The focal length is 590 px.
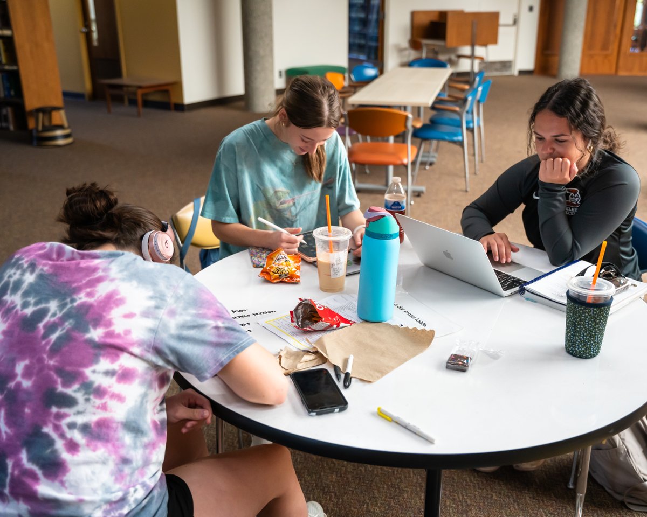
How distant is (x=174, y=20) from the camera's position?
791cm

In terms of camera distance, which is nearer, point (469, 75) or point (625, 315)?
point (625, 315)

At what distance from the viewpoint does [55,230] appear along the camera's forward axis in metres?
4.13

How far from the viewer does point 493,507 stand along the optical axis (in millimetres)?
1781

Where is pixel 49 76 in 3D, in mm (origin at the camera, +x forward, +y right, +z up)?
(6973, -3223, 2144)

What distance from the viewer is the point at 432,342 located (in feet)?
4.22

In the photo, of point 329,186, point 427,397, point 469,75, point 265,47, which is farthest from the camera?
point 469,75

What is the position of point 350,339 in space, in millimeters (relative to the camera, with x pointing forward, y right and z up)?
(1283, 59, -176)

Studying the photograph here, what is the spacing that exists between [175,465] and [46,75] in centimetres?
678

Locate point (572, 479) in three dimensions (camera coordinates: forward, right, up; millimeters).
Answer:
(1846, 776, -690)

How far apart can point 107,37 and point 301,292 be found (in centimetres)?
865

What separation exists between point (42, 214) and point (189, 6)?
15.2 ft

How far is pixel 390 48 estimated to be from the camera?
1049cm

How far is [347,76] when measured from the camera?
10352 mm

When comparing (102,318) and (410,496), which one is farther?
(410,496)

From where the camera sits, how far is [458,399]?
109cm

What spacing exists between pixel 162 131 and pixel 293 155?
5772 millimetres

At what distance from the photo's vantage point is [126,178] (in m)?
5.41

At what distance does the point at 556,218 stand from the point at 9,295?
4.62ft

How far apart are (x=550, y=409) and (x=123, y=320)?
0.75 m

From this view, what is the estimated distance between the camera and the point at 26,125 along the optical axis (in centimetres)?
735

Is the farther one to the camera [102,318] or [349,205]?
[349,205]

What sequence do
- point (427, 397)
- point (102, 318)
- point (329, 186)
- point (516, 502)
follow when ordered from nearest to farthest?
point (102, 318), point (427, 397), point (516, 502), point (329, 186)
